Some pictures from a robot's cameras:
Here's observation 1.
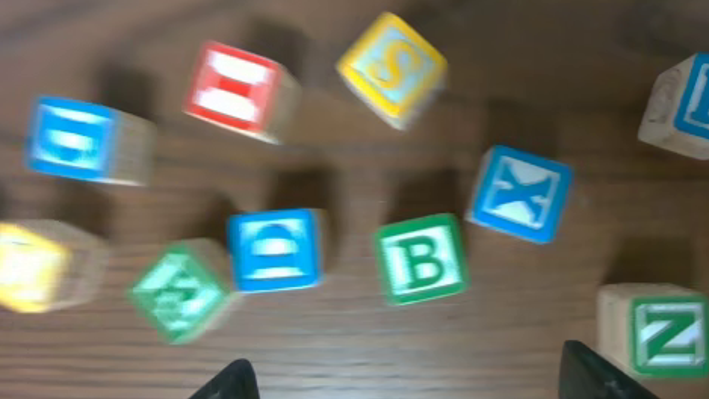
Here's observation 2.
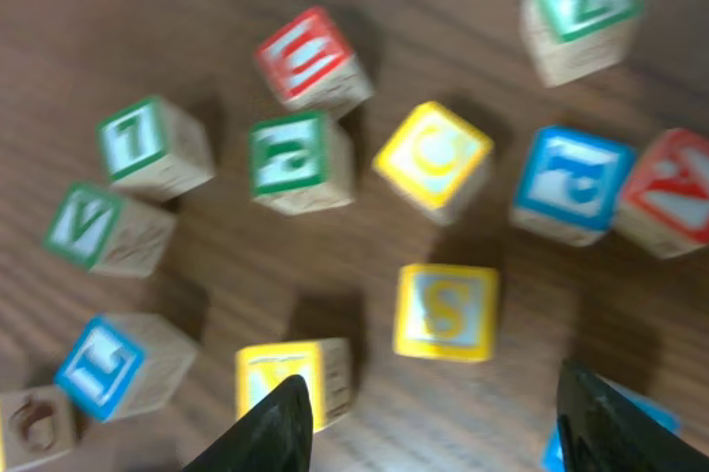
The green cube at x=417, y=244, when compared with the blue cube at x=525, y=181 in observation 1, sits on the left.
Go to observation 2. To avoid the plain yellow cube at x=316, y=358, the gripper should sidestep right.
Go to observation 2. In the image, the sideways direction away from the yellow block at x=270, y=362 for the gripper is right.
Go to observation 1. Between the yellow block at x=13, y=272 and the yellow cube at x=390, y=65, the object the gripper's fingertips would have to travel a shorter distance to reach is the yellow cube.
